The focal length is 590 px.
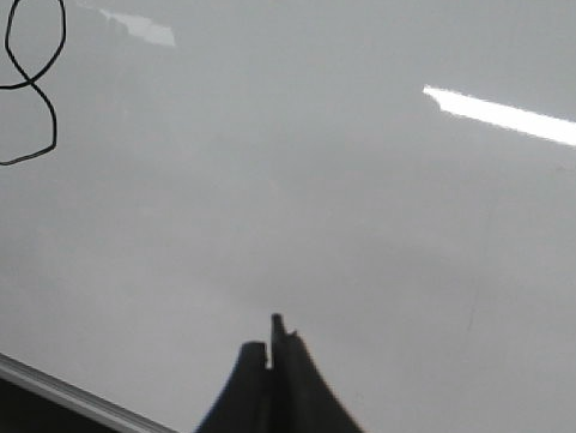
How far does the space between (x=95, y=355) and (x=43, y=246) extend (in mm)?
89

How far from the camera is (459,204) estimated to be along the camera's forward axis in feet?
1.13

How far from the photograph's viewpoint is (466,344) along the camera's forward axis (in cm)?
35.0

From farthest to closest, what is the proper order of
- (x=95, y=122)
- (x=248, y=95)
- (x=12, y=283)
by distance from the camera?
(x=12, y=283)
(x=95, y=122)
(x=248, y=95)

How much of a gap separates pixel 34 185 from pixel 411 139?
0.27 meters

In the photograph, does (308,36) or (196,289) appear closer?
(308,36)

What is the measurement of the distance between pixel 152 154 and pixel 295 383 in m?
0.32

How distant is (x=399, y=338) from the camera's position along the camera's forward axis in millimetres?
360

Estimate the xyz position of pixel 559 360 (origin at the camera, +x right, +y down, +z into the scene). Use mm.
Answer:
(151, 80, 336)

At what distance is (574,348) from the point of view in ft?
1.10

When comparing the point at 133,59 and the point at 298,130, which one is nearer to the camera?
the point at 298,130

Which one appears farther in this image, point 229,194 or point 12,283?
point 12,283

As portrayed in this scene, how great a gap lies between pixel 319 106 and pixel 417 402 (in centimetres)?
18.9

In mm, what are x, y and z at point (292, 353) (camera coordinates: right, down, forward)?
(1, 24, 105)

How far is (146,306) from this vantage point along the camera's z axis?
410mm

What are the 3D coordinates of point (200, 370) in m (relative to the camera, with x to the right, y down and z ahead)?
(-0.060, 0.106, 0.404)

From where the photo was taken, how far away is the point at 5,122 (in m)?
0.43

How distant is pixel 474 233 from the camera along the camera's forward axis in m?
0.34

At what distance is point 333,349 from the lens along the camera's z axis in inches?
14.71

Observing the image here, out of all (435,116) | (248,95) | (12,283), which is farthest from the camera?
(12,283)

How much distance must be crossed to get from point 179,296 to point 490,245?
0.665ft

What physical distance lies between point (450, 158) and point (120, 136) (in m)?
0.22

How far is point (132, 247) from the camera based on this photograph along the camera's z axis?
0.41m
